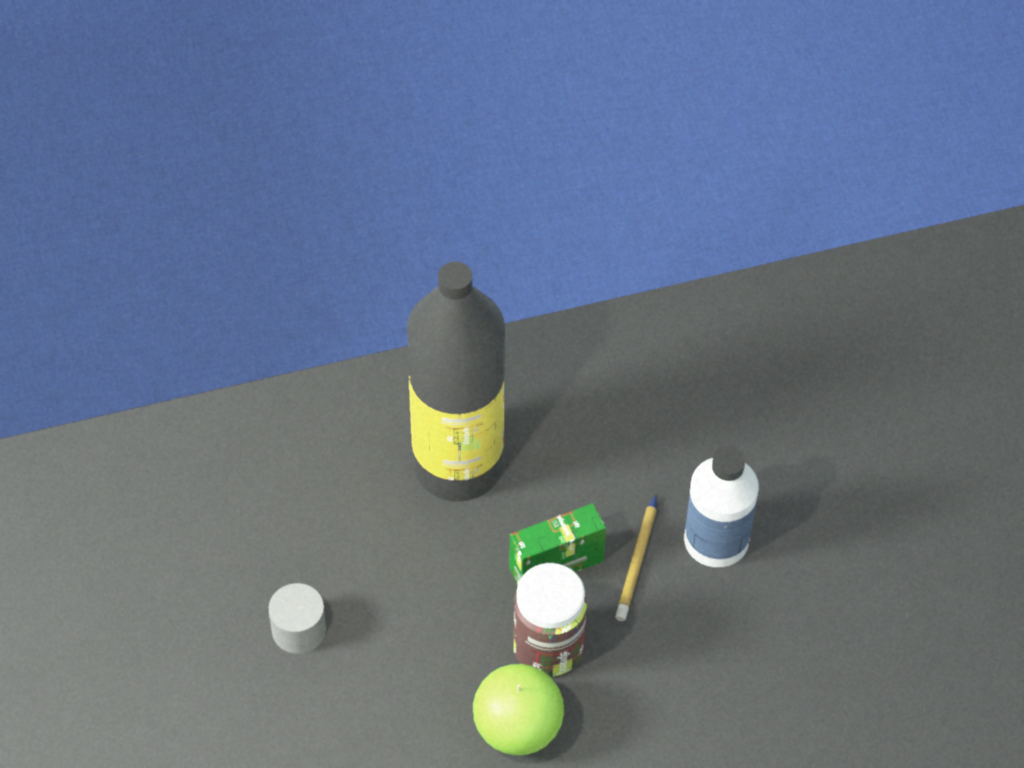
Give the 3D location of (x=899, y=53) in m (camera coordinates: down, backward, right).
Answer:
(-0.489, -3.676, 0.573)

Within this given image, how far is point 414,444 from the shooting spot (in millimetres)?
2369

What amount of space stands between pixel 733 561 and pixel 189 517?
0.523 meters

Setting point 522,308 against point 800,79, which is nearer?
point 522,308

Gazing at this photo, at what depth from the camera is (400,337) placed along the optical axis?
11.108 feet

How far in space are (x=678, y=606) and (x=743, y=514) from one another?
0.116 metres

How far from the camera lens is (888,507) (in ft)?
7.886

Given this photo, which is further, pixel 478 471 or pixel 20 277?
pixel 20 277

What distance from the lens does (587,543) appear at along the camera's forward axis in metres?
2.323

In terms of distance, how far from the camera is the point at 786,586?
7.724 feet

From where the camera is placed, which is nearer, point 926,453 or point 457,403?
point 457,403

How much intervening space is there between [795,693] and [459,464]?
37.9cm

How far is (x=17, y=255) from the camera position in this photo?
3456 mm

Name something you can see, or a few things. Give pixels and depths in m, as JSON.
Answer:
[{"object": "bottle", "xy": [456, 387], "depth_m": 2.236}]

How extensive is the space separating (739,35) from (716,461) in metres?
1.555

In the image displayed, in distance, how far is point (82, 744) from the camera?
225.7 centimetres

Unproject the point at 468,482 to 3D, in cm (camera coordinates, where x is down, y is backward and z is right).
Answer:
(9.4, -237.6, -4.2)

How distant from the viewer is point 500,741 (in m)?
2.212
